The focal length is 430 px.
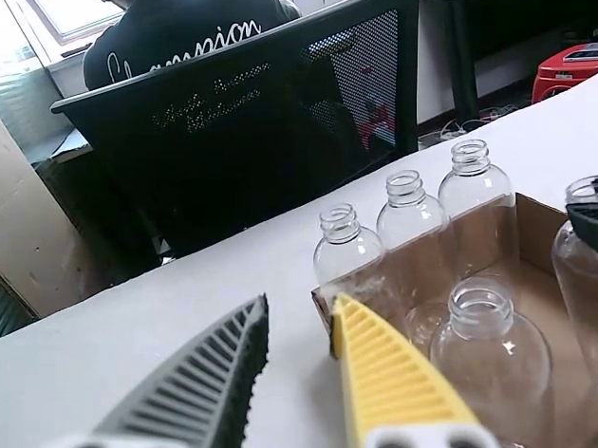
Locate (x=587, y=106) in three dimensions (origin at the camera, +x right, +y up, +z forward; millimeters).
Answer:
(317, 129, 472)

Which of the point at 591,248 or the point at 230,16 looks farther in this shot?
the point at 230,16

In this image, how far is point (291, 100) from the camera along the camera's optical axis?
549 mm

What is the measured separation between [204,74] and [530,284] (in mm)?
380

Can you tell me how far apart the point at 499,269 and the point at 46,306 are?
105.3 cm

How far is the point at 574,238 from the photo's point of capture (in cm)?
16.7

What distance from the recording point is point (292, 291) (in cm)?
36.7

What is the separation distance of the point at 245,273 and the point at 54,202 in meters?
1.12

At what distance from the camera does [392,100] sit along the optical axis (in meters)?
0.64

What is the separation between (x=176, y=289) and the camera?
431 millimetres

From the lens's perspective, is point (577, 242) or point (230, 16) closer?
point (577, 242)

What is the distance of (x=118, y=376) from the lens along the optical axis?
348 millimetres

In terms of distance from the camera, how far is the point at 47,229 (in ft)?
3.89

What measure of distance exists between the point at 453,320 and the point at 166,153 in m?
0.48

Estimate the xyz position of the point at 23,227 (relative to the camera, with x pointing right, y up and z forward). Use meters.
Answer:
(-0.692, -0.008, 1.077)

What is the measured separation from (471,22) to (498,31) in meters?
0.16

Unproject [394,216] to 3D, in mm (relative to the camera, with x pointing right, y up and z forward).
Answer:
(53, 4, 238)

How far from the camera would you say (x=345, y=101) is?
591 millimetres

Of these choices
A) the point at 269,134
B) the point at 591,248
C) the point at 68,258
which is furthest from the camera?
the point at 68,258

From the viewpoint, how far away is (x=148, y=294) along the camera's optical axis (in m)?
0.44

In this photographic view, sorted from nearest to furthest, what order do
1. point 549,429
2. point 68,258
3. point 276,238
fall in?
1. point 549,429
2. point 276,238
3. point 68,258

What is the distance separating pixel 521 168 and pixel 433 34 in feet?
6.34

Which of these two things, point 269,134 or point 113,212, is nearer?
point 269,134
